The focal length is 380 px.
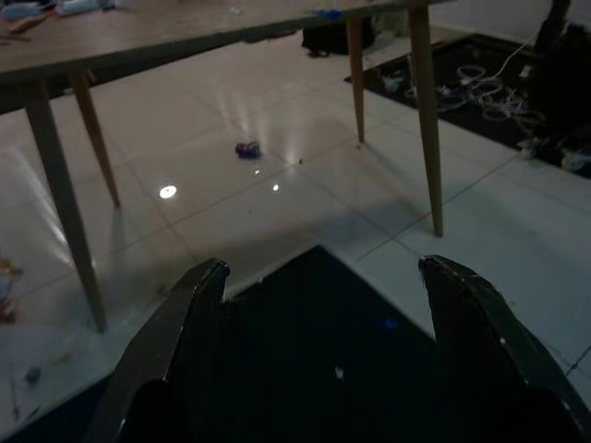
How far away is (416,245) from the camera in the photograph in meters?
1.15

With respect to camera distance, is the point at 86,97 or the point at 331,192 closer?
the point at 86,97

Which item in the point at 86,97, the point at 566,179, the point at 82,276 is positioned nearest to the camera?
the point at 82,276

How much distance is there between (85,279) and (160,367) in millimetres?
950

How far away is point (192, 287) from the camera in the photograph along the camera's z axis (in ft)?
0.29

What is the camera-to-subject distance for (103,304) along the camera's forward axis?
104.8 cm

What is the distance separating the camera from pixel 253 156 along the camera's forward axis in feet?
5.09

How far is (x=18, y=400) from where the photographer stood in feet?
2.86

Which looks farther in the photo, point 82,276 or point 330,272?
point 330,272

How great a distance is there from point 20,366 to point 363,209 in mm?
1045

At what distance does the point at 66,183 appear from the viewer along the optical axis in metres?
0.78

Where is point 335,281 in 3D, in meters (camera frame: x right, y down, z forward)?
(0.102, 0.170, 1.059)

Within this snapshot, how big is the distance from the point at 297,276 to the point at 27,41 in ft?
2.65

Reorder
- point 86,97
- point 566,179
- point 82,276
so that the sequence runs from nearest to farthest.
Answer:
point 82,276 < point 86,97 < point 566,179

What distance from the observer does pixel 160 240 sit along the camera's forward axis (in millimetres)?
1223

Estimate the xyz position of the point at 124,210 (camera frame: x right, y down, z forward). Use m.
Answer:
(-0.620, -0.037, 1.341)

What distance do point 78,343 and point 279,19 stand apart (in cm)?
90.6

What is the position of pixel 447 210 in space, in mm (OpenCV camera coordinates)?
(492, -34, 1255)

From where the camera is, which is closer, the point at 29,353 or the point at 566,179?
the point at 29,353

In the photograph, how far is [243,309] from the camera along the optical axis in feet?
3.30

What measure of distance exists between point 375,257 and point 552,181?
29.51 inches

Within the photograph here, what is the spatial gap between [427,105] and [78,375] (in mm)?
1084

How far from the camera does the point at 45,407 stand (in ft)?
2.81
